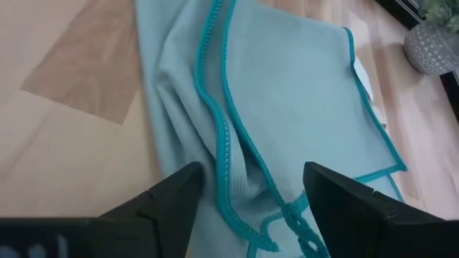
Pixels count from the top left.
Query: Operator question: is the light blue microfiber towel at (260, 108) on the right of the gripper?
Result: Yep
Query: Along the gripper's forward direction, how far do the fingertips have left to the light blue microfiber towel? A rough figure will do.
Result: Along where the gripper points, the separation between its tips and the light blue microfiber towel is 3 inches.
